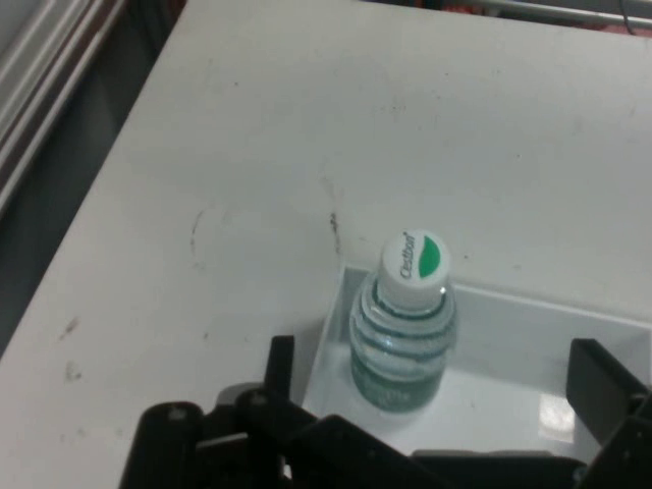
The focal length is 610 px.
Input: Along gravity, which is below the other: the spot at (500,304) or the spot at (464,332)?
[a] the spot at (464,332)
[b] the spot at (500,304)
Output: [a]
